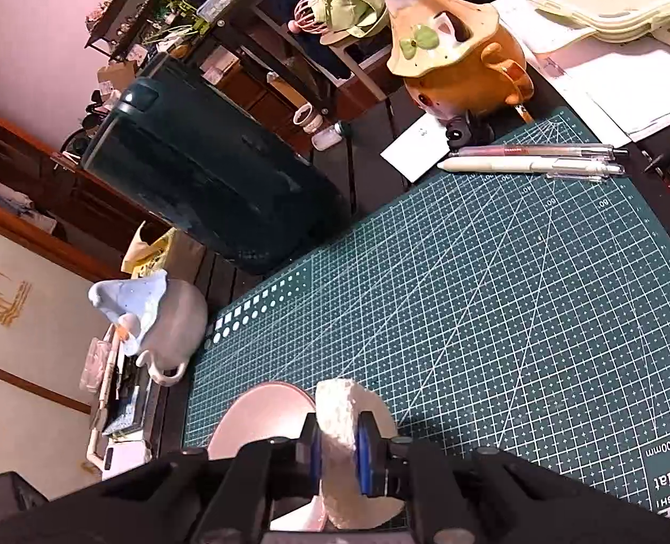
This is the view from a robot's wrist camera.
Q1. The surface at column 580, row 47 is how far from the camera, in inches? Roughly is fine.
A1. 10 in

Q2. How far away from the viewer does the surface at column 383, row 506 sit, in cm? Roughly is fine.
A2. 12 cm

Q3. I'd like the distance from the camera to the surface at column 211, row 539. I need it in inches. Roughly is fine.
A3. 2 in

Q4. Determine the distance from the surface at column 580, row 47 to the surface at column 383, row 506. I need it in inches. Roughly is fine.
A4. 15 in

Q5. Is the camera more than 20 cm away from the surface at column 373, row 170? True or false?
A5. True

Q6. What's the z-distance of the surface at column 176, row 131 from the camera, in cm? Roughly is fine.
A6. 26 cm

